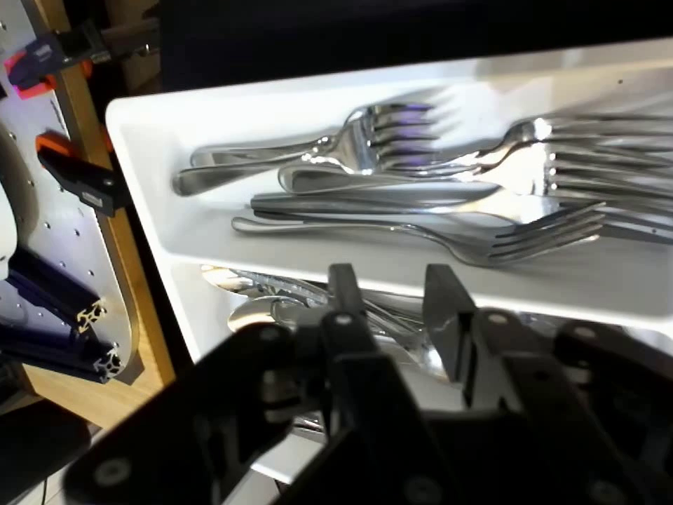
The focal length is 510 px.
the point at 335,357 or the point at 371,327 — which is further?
the point at 371,327

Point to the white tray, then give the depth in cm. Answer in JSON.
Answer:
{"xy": [619, 280], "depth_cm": 20.6}

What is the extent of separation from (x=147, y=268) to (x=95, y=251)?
50 millimetres

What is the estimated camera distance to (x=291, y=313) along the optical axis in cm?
33.8

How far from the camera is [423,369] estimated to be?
12.12 inches

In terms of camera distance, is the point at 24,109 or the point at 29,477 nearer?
the point at 24,109

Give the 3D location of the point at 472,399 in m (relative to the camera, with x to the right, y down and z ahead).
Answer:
(0.034, 0.037, 0.133)

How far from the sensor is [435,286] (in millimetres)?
165

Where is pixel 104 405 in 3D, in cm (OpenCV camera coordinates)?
(-26.8, 17.8, 57.7)

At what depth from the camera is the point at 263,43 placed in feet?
0.861

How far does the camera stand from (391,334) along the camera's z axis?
30.3 cm

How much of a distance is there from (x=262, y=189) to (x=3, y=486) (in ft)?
3.625

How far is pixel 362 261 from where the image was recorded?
262mm

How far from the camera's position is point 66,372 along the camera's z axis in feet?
1.631

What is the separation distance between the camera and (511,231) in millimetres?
237

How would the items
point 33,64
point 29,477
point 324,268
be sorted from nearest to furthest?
point 324,268, point 33,64, point 29,477

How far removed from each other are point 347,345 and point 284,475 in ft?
0.996

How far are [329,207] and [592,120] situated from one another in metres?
0.131
